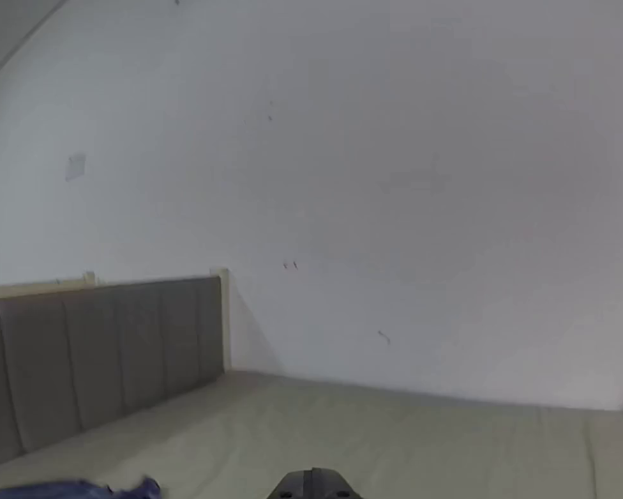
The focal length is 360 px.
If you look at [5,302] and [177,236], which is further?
[177,236]

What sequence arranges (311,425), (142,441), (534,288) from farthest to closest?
(534,288), (311,425), (142,441)

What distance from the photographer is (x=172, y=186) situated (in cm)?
149.1

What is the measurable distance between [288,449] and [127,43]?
84.96 inches

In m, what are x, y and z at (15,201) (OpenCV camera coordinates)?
(-2.305, -0.508, 2.252)

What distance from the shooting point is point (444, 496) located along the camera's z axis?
492mm

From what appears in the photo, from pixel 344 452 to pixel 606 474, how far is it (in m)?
0.577

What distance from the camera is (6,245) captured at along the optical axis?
2.332 metres

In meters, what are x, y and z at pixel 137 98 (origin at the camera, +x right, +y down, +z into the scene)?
(-0.857, -0.797, 1.629)

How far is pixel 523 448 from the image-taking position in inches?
25.02

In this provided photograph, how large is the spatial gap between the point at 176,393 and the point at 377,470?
2.306 feet

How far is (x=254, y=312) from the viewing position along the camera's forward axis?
1299 mm

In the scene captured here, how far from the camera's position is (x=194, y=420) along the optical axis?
821mm

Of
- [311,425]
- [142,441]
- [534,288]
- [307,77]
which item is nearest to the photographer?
[142,441]

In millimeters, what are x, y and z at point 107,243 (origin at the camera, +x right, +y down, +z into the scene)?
(-1035, -68, 1676)

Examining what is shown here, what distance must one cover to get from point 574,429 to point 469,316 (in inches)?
17.65

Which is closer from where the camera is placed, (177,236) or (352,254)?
(352,254)

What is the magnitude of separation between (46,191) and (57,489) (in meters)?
2.209

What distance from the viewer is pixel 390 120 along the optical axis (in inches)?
44.42

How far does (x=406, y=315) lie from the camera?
108.2cm

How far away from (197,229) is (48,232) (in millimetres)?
1370

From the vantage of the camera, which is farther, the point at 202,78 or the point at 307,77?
the point at 202,78

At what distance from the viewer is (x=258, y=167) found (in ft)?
4.317
